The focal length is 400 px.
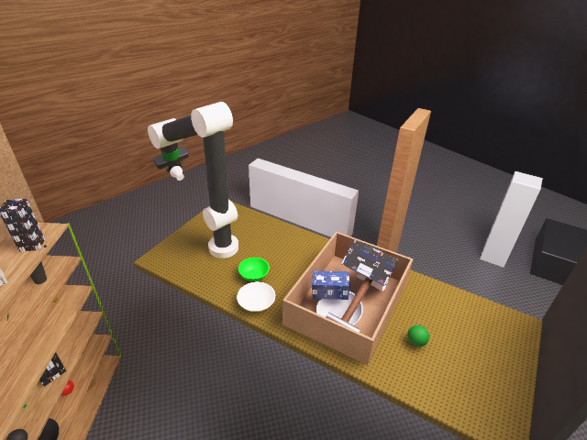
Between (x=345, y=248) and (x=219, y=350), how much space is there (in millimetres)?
1115

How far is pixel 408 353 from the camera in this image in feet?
4.123

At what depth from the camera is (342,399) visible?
204.1cm

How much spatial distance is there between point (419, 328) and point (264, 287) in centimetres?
53.6

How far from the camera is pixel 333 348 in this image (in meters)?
1.262

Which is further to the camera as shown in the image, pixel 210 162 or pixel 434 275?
pixel 434 275

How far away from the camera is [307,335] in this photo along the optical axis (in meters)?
1.293

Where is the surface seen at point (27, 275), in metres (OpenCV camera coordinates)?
(-0.932, 0.194, 1.407)

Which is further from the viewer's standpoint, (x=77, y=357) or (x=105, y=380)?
(x=105, y=380)

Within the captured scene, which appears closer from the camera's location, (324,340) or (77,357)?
(324,340)

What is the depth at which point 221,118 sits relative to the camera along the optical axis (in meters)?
1.252

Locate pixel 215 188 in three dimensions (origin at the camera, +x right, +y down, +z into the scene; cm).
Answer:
(-27.1, -11.0, 140.4)

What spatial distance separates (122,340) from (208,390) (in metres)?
0.615

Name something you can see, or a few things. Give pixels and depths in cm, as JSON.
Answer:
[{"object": "box", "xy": [330, 285], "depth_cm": 130.8}, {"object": "ball", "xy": [418, 335], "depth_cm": 123.9}, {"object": "hammer", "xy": [351, 307], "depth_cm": 128.3}]

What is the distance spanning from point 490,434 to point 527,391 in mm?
200

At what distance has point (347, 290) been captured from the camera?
1316 millimetres

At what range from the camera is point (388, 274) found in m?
1.341

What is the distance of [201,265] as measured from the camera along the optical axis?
5.073ft
